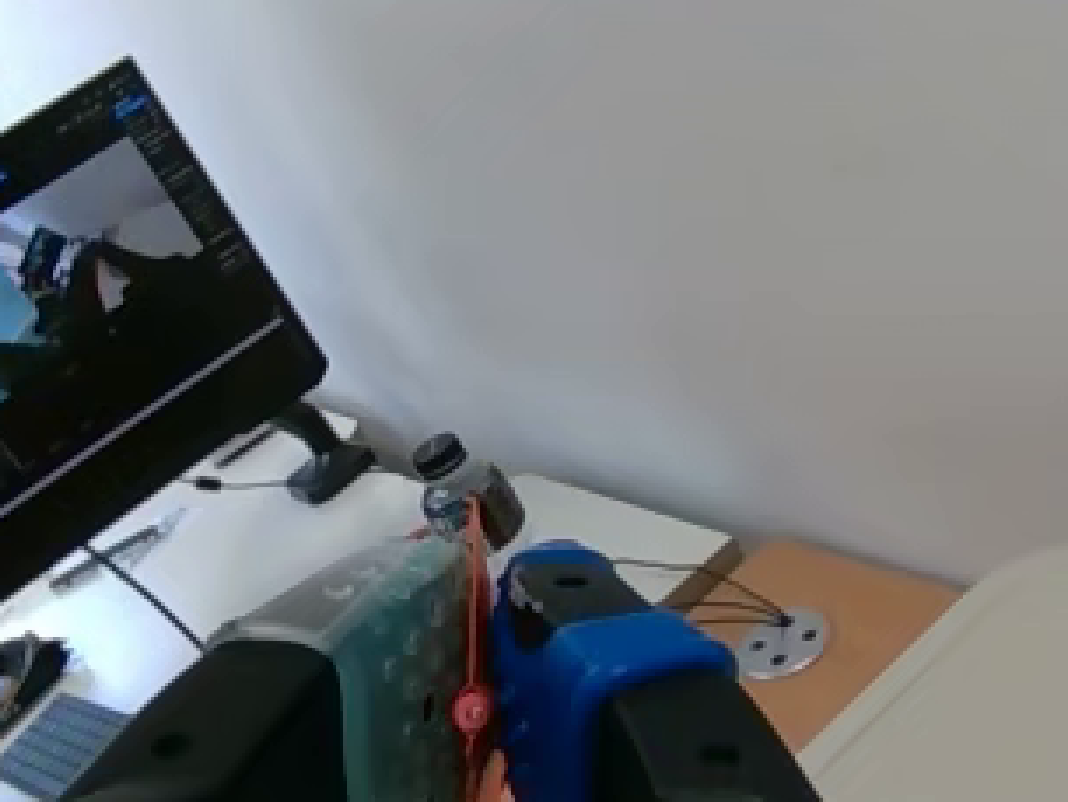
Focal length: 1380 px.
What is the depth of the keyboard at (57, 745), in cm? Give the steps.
Real span ≈ 11.4 cm
Opposite edges: (16, 787), (98, 705)
Span in the image = √((98 - 16)² + (787 - 705)²) = 116 px
Distance from the camera = focal length × real span / span in the image = 1380 × 11.4 / 116 = 135.6 cm
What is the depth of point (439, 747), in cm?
12.4
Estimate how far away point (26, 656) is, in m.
1.616
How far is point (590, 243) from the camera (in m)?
1.097
